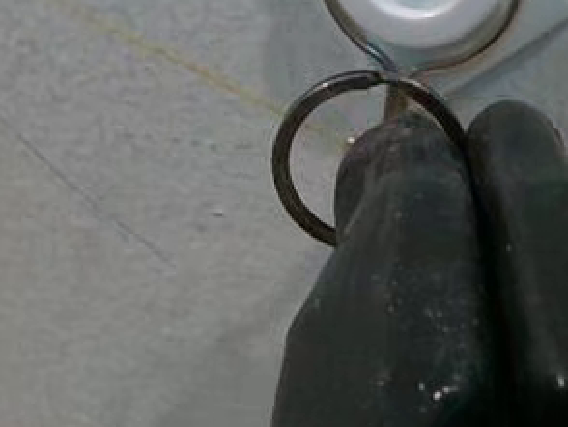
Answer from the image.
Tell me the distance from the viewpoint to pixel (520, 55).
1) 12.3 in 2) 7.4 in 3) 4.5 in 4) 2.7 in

3) 4.5 in

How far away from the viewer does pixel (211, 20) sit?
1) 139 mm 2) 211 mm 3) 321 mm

1) 139 mm

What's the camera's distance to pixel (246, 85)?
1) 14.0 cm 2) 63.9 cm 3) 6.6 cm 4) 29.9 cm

1) 14.0 cm

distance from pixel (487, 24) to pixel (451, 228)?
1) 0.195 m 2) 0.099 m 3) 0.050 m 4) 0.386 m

3) 0.050 m

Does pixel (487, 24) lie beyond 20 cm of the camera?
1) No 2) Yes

1) No

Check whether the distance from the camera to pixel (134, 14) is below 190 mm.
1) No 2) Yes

2) Yes

